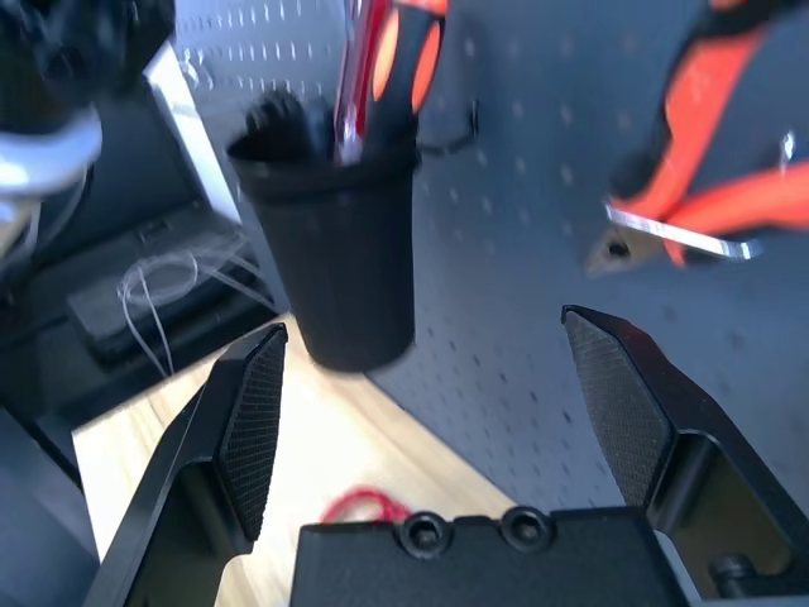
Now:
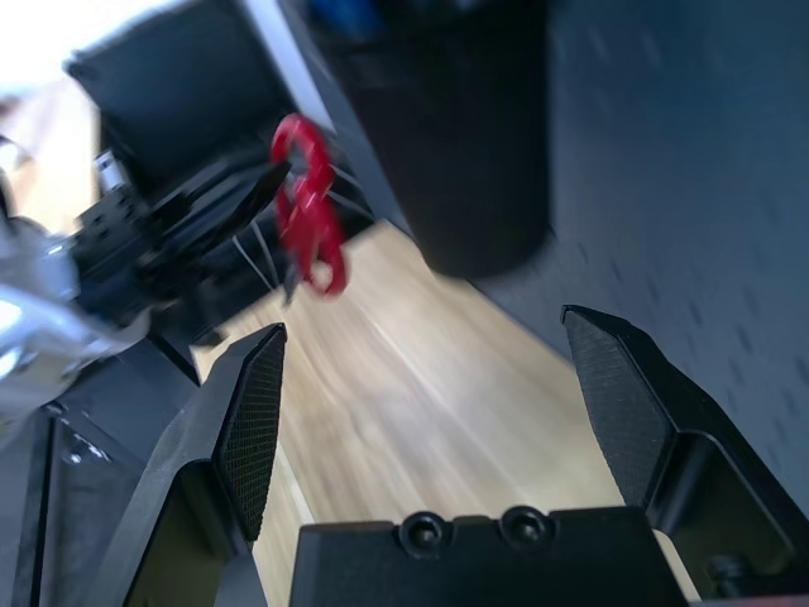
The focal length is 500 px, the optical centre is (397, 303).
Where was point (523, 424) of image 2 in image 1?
[405, 503]
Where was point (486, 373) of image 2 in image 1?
[373, 456]
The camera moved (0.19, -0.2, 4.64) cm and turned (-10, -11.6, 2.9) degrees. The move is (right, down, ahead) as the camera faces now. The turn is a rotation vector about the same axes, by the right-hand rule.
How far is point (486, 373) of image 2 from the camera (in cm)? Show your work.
In image 1: (373, 456)
Lens distortion: small
With the camera's turn undone = (373, 456) rotated by (10, 11.6, -2.9) degrees = (480, 364)
Disparity in y = 364 - 373 = -9 px, too small to triangulate
Depth by eye: about 42.9 cm
